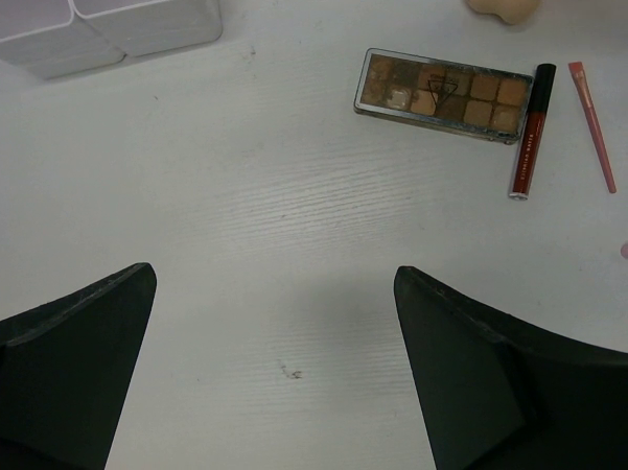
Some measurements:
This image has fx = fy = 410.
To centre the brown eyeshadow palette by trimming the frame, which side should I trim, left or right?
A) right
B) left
B)
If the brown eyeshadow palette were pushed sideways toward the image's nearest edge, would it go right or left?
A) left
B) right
B)
